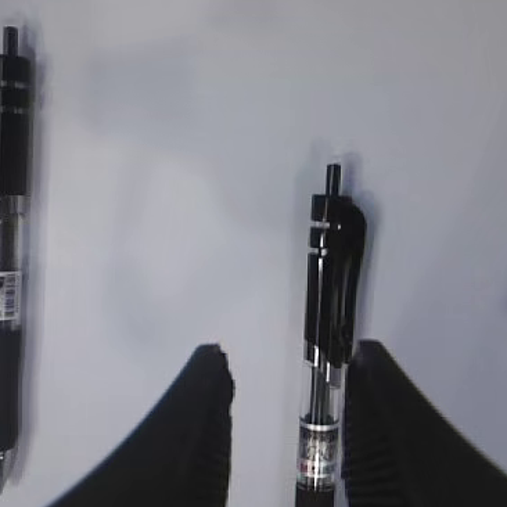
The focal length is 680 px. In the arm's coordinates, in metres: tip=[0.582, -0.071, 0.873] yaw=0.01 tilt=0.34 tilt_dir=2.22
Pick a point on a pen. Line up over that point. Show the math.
Pen: at (6, 74)
Where the gripper would land: (330, 271)
Gap right in the picture ~ -0.099 m
Gap up in the picture ~ 0.056 m
Picture right, in the arm's axes = (cos(yaw), sin(yaw)) = (cos(0.01), sin(0.01)) = (1.000, 0.010)
Picture up, in the arm's axes = (-sin(yaw), cos(yaw)) = (-0.010, 1.000)
Move = gap right * picture right + gap up * picture up = -0.099 * (1.000, 0.010) + 0.056 * (-0.010, 1.000) = (-0.100, 0.055) m
New position = tip + move = (0.582, -0.071) + (-0.100, 0.055) = (0.482, -0.016) m
Distance to move = sqrt((-0.100)**2 + 0.055**2) = 0.114 m
Lined up before the move (within 0.02 m)? 0.114 >= 0.02, so no
